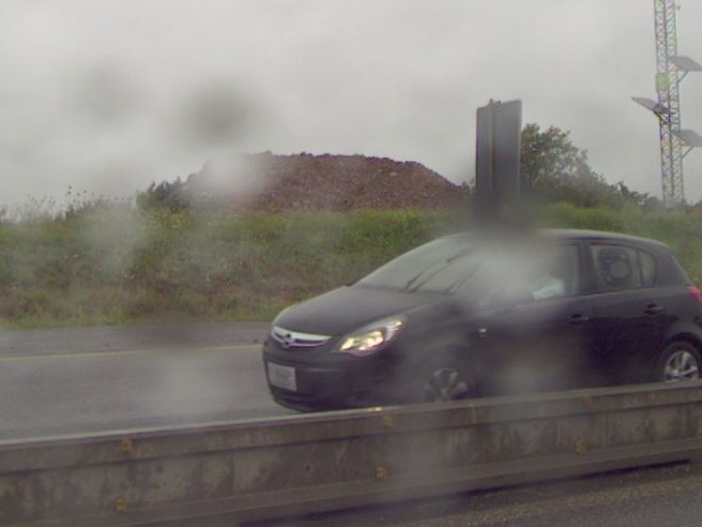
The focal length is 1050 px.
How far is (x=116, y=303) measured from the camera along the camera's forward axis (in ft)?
65.4

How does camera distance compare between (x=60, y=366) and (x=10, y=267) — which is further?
(x=10, y=267)

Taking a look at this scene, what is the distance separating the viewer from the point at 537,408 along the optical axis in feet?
21.0

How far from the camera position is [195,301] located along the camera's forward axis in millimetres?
20519

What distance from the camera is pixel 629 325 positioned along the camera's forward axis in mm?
5680

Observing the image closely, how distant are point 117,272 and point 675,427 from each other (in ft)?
51.0

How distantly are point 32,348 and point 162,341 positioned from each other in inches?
61.2

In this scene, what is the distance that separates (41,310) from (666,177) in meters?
36.1

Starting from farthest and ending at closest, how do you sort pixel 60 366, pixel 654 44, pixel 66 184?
pixel 654 44 > pixel 66 184 > pixel 60 366

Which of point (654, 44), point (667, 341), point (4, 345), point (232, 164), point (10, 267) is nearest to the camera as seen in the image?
point (667, 341)

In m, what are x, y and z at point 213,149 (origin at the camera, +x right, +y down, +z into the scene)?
(-5.15, -4.05, 38.66)

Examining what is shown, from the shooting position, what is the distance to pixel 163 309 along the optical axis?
56.9 feet

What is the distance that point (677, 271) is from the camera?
553 centimetres

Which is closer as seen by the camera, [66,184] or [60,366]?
[60,366]

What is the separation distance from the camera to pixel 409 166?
40939 millimetres

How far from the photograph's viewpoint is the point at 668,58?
156 feet

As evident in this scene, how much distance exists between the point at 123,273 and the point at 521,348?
14.4 metres

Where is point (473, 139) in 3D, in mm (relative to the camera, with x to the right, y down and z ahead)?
(2119, -2114, 18795)

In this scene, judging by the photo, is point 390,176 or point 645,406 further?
point 390,176

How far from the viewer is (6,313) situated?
17.3m

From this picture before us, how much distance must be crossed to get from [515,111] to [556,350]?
33.7ft

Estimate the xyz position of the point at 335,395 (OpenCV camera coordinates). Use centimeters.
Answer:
(-14, 101, 855)

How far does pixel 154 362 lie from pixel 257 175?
26.3 meters
